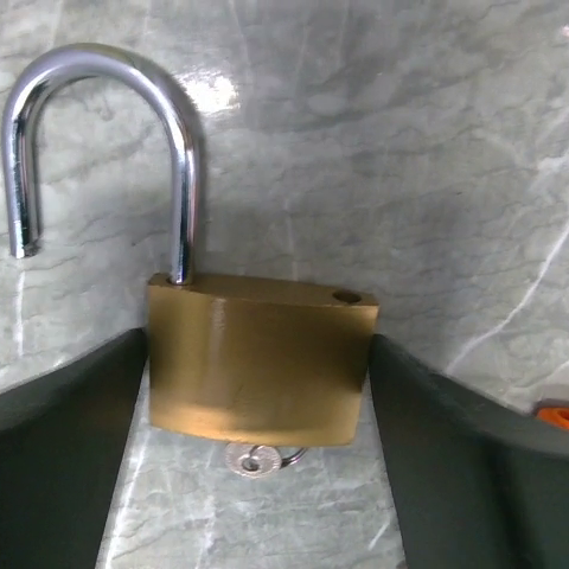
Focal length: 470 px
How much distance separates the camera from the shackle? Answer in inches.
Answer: The camera is 4.8 inches from the shackle.
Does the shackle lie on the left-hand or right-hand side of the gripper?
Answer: Looks like left.
